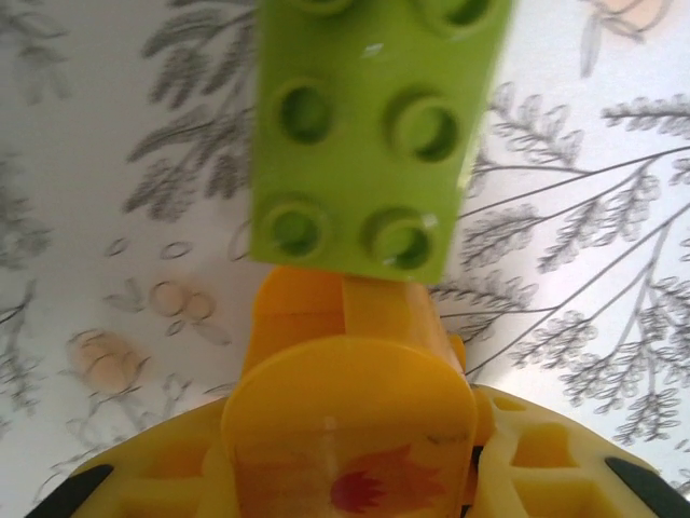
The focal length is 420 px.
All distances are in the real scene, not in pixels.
What's the spatial distance between pixel (100, 177) and pixel (666, 278)? -> 11.7cm
How far away from the viewer does pixel (74, 321) sit? -> 9.4cm
Give the 3D distance separating pixel (589, 63) and pixel (510, 495). -> 6.9cm
Looking at this photo, what's the depth of pixel (100, 177)? -> 7.9cm
What's the distance to pixel (94, 31) from the camera position? -> 6.9cm
Is pixel (515, 316) nearer than 20cm to the camera or not? Reply YES or NO. -> YES
What's the length of the vector from pixel (74, 321) to pixel (515, 316)? -> 9.9cm
